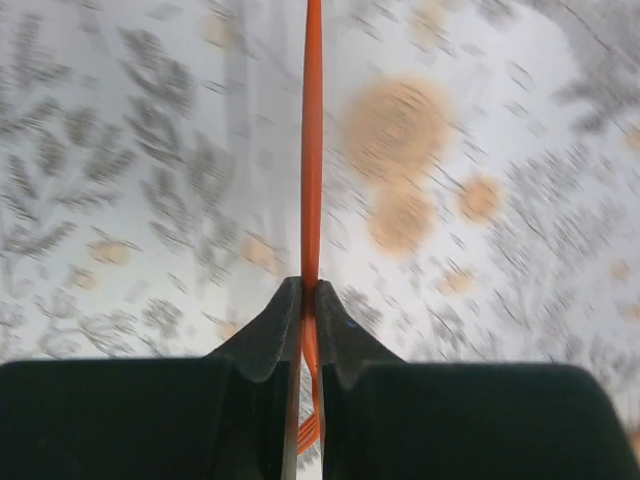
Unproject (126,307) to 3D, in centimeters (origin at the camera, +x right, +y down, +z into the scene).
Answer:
(-8.9, 3.1, 18.5)

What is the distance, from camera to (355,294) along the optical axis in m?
0.205

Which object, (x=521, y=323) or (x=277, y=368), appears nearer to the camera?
(x=277, y=368)

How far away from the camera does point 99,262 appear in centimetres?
17.3

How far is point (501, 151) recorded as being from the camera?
18.3 cm

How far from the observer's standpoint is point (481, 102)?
0.561 feet

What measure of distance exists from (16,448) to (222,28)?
145 millimetres

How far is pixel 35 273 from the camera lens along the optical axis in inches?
6.70

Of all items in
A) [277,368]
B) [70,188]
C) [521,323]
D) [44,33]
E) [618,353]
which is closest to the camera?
[277,368]

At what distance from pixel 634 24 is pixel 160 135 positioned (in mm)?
196

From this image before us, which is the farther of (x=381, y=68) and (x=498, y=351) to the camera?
(x=498, y=351)

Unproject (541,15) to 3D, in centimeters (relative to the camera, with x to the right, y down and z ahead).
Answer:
(8.7, -8.8, 15.9)

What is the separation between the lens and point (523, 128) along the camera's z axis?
0.180 metres

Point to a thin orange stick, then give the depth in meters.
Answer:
[313, 144], 0.154 meters

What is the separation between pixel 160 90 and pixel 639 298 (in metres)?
0.283

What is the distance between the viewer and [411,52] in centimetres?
15.7

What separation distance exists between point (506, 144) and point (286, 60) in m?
0.104

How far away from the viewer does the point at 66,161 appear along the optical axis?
0.152m
